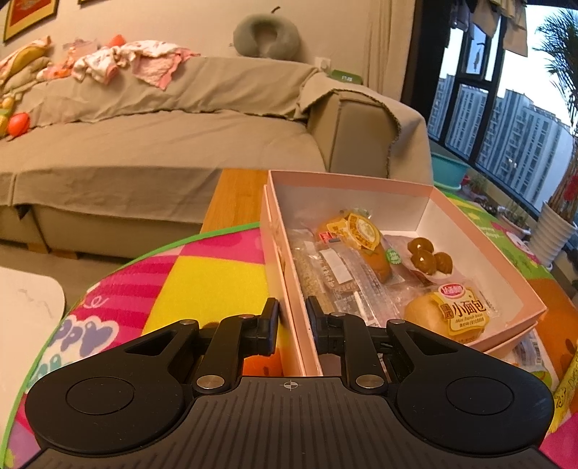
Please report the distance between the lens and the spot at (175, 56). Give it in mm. 1039 mm
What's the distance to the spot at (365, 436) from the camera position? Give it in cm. 4.2 cm
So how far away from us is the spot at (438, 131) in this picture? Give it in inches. 119.1 in
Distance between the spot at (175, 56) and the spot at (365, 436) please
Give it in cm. 150.8 cm
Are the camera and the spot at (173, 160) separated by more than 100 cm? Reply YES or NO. NO
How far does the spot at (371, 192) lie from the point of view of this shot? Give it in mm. 270 mm
